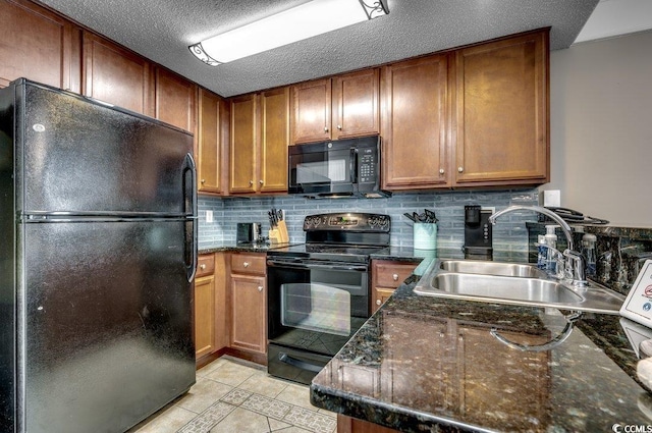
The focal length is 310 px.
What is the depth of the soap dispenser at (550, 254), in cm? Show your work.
Endpoints: (551, 224), (551, 273)
True size ≈ 22.1 cm
Size in the image = 273 − 224 = 49 px
Distance from the camera = focal length × true size / size in the image = 310 × 22.1 / 49 = 139.8 cm
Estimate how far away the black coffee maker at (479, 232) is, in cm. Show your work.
Endpoints: (479, 205), (477, 259)
True size ≈ 38.2 cm
Size in the image = √((479 − 477)² + (259 − 205)²) = 54 px
Distance from the camera = focal length × true size / size in the image = 310 × 38.2 / 54 = 219.3 cm
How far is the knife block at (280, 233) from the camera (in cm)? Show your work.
Endpoints: (279, 220), (279, 244)
True size ≈ 21.2 cm
Size in the image = 244 − 220 = 24 px
Distance from the camera = focal length × true size / size in the image = 310 × 21.2 / 24 = 273.8 cm
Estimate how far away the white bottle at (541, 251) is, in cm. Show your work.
Endpoints: (541, 234), (542, 269)
True size ≈ 17.2 cm
Size in the image = √((542 − 541)² + (269 − 234)²) = 35 px
Distance from the camera = focal length × true size / size in the image = 310 × 17.2 / 35 = 152.3 cm
